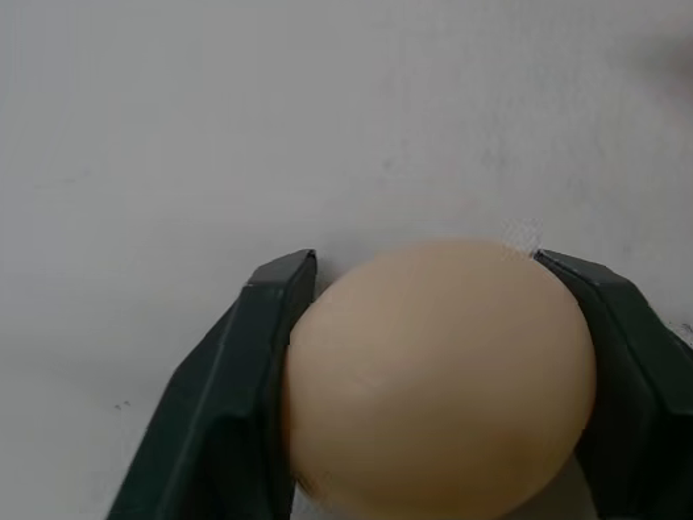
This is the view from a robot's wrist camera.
[request] Could you estimate how far the spot at x=273, y=502 is from the camera? A rough figure will do.
[reply] roughly 7 cm
[request] distance camera the loose egg at x=439, y=377
A rough figure will do. Write 'unknown' for anything that's not in the picture.
[reply] roughly 6 cm
